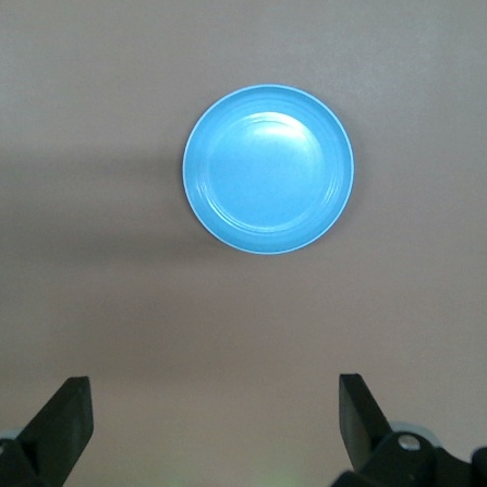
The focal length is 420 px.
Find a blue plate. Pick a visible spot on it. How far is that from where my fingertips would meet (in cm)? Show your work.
Where the fingertips would meet: pixel (216, 380), depth: about 16.4 cm
Blue plate: pixel (269, 157), depth: about 50.1 cm
Forward = object depth - fingertip depth = 50.1 - 16.4 = 33.7 cm
Right of the fingertips: about 4.1 cm
Down from the fingertips: about -14.3 cm
Distance = sqrt(forward^2 + right^2 + down^2) = sqrt(33.7^2 + 4.1^2 + (-14.3)^2) = 36.8 cm
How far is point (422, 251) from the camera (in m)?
0.526
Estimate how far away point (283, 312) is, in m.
0.557
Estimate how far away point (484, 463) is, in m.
0.095
